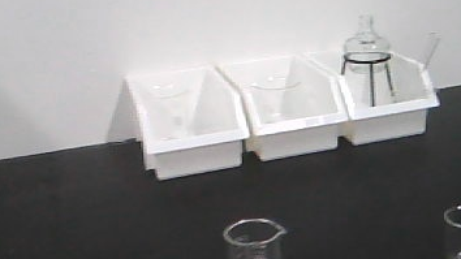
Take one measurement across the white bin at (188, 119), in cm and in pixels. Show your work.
Actual size ≈ 15.1 cm
Endpoints: (140, 128), (241, 110)
Apparent size = √((241 - 140)² + (128 - 110)²) = 103 px
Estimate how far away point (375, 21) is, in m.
1.208
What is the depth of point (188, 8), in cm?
108.8
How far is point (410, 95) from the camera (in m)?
1.078
